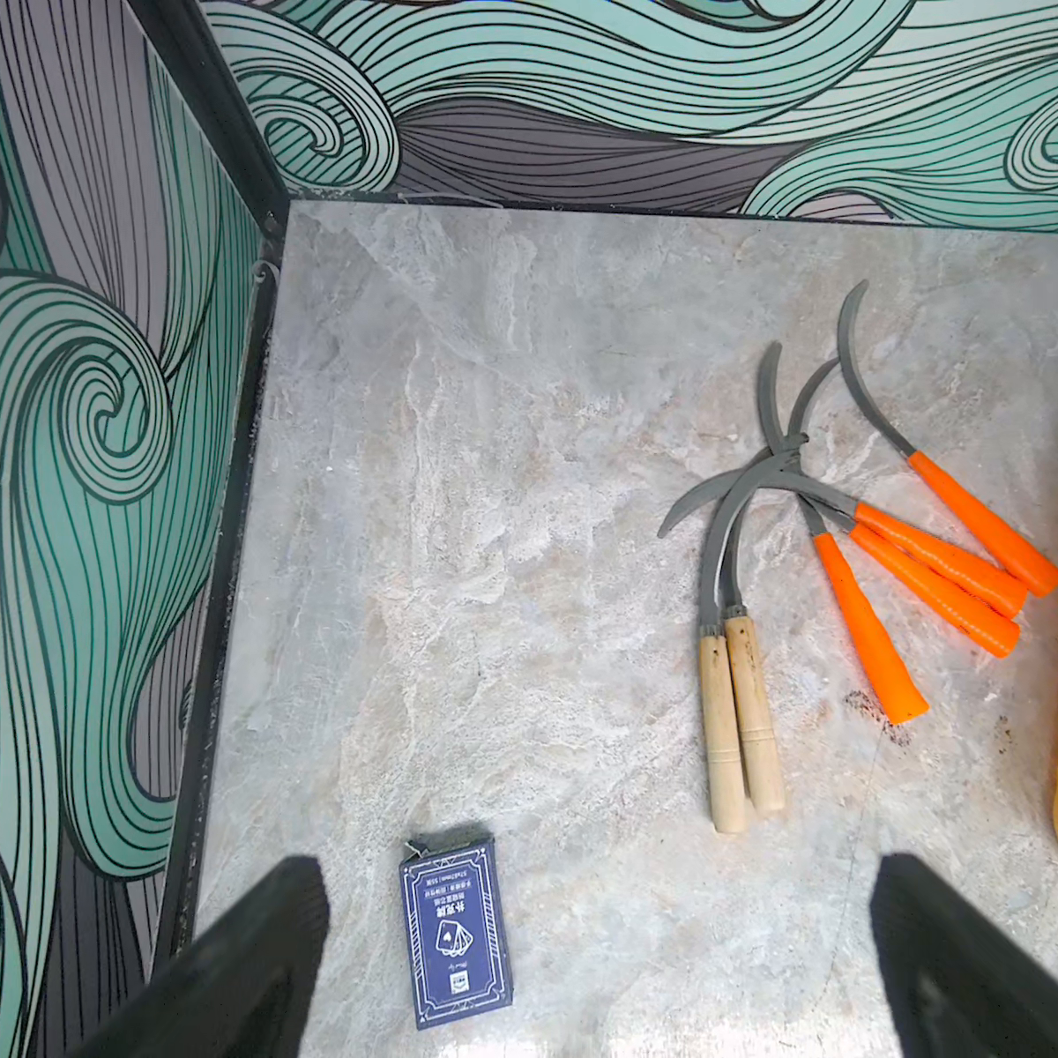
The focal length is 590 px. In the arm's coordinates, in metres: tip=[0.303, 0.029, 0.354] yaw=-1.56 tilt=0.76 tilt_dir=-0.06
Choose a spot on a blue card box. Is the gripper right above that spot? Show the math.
Blue card box: at (457, 930)
Where the gripper would land: (563, 763)
Error right in the picture ≈ -0.067 m
Error up in the picture ≈ -0.093 m
Picture right, in the arm's axes = (cos(yaw), sin(yaw)) = (cos(-1.56), sin(-1.56)) = (0.011, -1.000)
Picture up, in the arm's axes = (-sin(yaw), cos(yaw)) = (1.000, 0.011)
Move = error right × picture right + error up × picture up = -0.067 × (0.011, -1.000) + (-0.093) × (1.000, 0.011) = (-0.094, 0.066) m
Target = tip + move = (0.303, 0.029) + (-0.094, 0.066) = (0.209, 0.095) m
Distance to move = √((-0.094)² + 0.066²) = 0.115 m
Lined up (within 0.02 m)? 0.115 ≥ 0.02, so no
